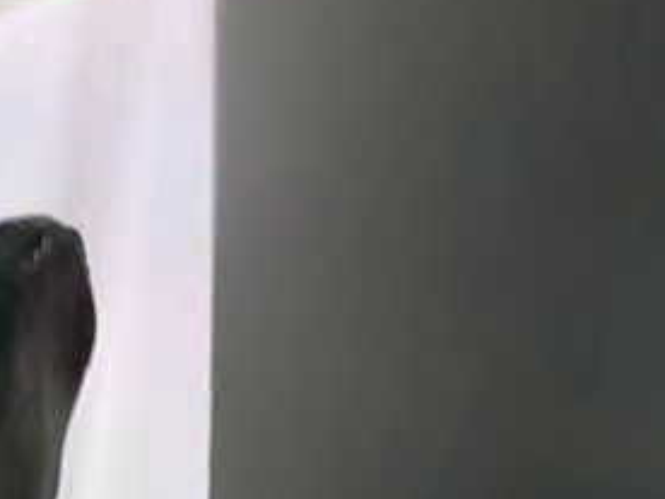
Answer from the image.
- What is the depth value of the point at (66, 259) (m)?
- 0.09 meters
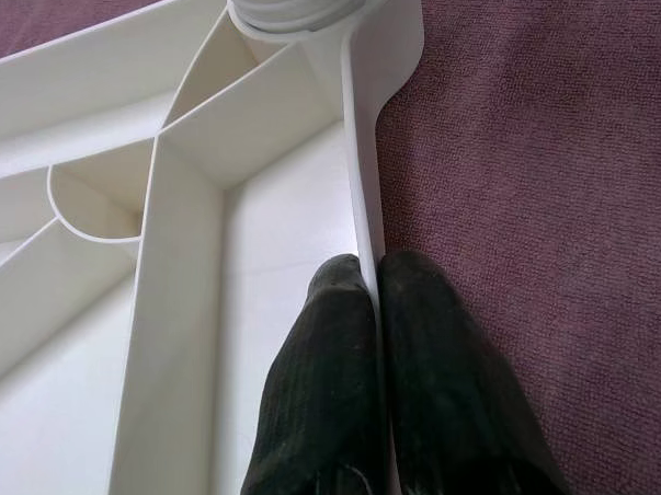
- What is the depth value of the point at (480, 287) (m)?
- 0.11 meters
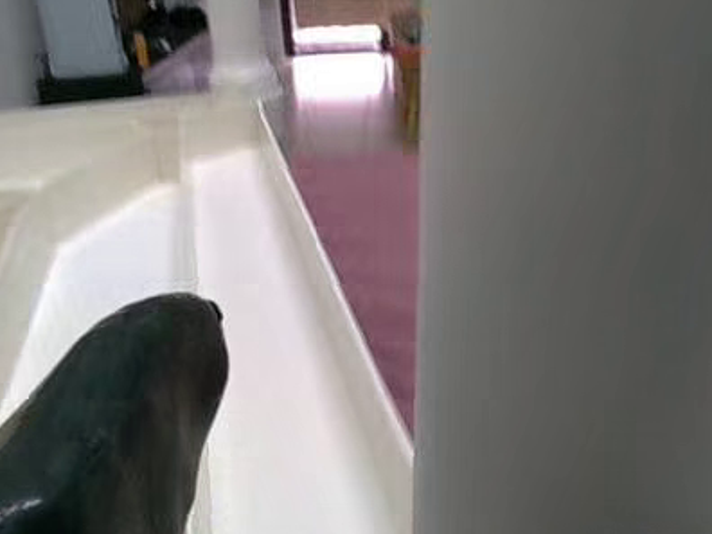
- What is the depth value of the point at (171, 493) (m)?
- 0.07 meters
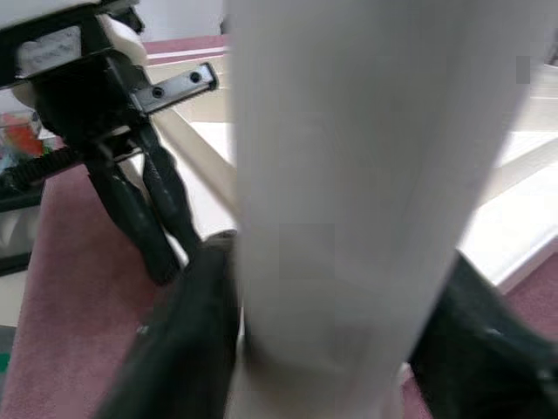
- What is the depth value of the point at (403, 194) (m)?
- 0.06 meters
